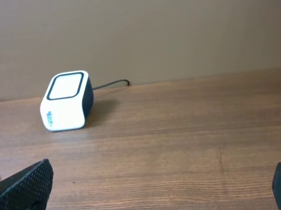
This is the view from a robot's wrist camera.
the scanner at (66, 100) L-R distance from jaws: 7.8 inches left
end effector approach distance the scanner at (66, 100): 13.3 inches
